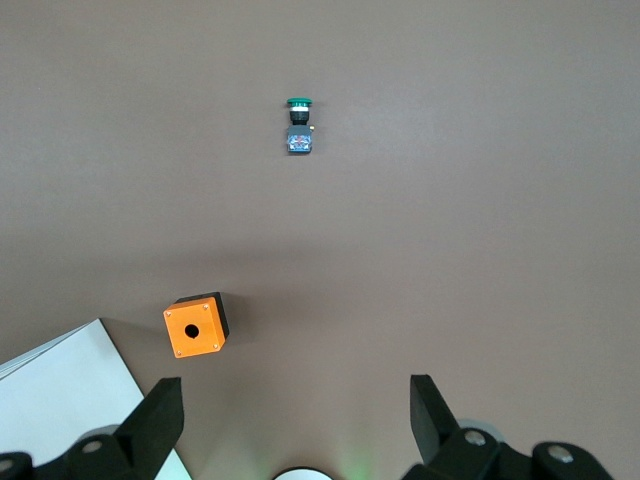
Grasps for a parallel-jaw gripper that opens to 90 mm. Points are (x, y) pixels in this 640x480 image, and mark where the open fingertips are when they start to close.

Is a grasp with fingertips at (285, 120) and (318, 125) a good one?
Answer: Yes

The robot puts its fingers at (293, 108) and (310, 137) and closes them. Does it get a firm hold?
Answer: No

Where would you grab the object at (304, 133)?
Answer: [[283, 126], [318, 127]]

